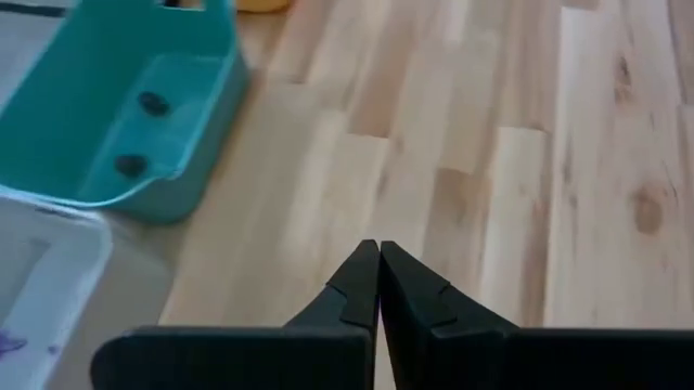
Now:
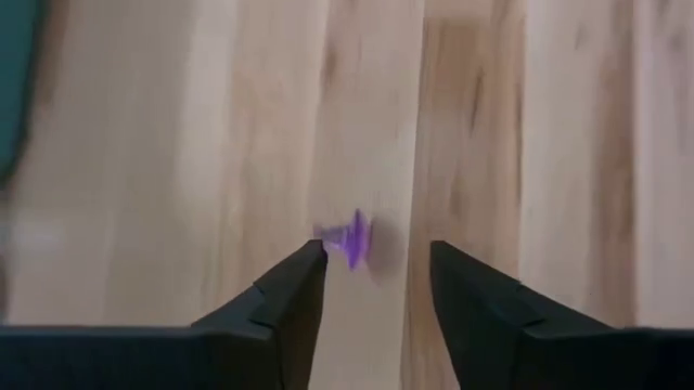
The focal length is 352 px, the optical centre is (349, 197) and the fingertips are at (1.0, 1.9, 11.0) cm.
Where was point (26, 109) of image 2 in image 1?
[207, 180]
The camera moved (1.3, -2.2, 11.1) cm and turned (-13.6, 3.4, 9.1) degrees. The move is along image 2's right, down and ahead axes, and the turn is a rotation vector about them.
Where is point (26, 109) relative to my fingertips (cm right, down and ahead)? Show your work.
Same point in image 1: (207, 180)
Lens distortion: small
Without the rotation = (207, 180) rotated by (13.6, -3.4, -9.1) degrees = (169, 119)
Disparity in x = 169 - 26 = 143 px
Pixels from centre = 169 - 349 = -180 px
Depth = (focal length * move right - pixels from centre * move ahead) / disparity = (352 * 1.3 - (-180) * 11.1) / 143 = (457.6 - (-1998)) / 143 = 2455.6 / 143 = 17.2 cm
Right of the camera: about -16.0 cm
Down from the camera: about -4.4 cm
Offset = (right, down, depth) - fingertips = (-16.0, -4.4, 17.2) - (1.0, 1.9, 11.0) = (-17.0, -6.3, 6.2) cm
Between the fingers? no
